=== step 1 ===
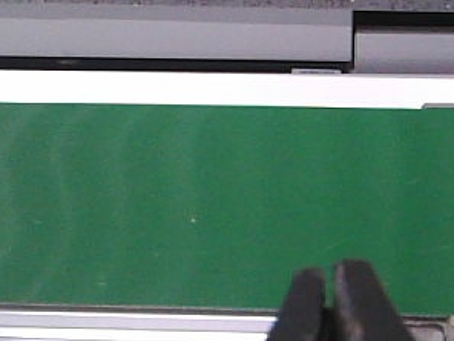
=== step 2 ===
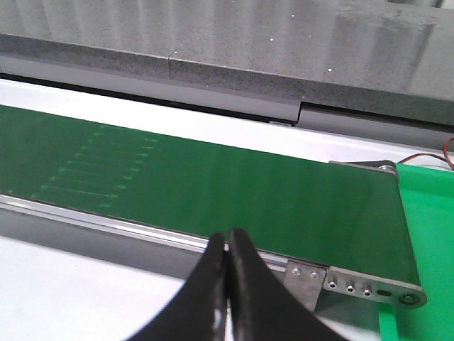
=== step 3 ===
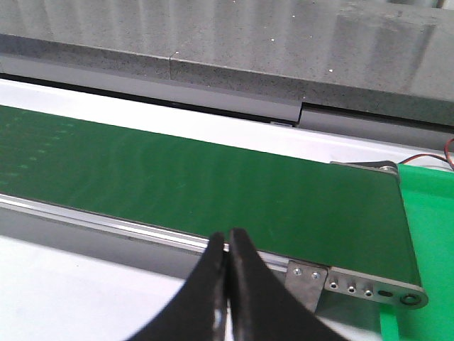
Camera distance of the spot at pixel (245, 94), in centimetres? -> About 61.4 centimeters
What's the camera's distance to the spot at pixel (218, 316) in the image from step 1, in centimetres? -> About 27.3 centimeters
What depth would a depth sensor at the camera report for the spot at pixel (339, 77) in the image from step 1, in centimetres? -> About 57.7 centimeters
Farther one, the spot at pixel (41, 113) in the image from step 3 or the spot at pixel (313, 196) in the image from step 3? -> The spot at pixel (41, 113) in the image from step 3
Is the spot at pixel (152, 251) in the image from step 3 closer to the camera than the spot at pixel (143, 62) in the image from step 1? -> Yep
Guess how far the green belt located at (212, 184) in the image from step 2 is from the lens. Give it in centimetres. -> About 37.9 centimeters
